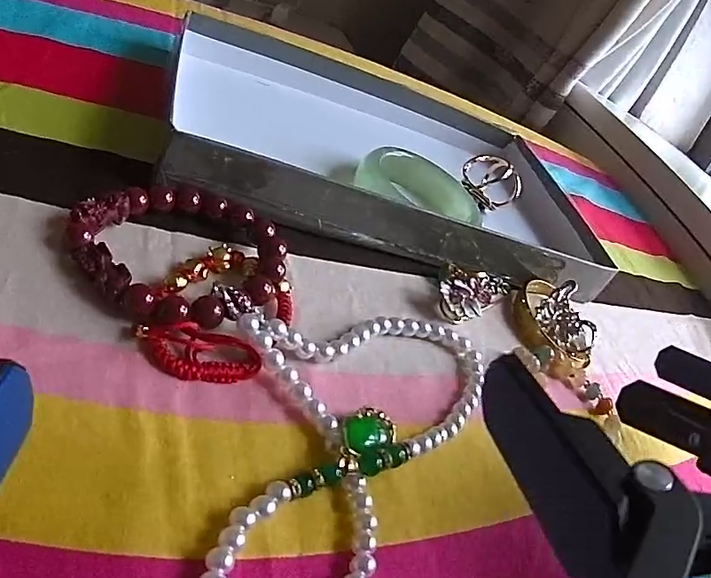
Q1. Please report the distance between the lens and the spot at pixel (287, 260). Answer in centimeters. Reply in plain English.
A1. In this image, the depth of the spot at pixel (287, 260) is roughly 23.6 cm.

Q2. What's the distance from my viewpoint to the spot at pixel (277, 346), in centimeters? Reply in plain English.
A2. The distance from the camera to the spot at pixel (277, 346) is 19.2 cm.

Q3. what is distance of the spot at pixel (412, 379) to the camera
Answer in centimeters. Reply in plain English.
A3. In camera coordinates, the spot at pixel (412, 379) has a depth of 22.2 cm.

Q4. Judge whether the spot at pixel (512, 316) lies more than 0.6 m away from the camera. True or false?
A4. False

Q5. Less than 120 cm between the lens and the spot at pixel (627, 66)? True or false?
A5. True

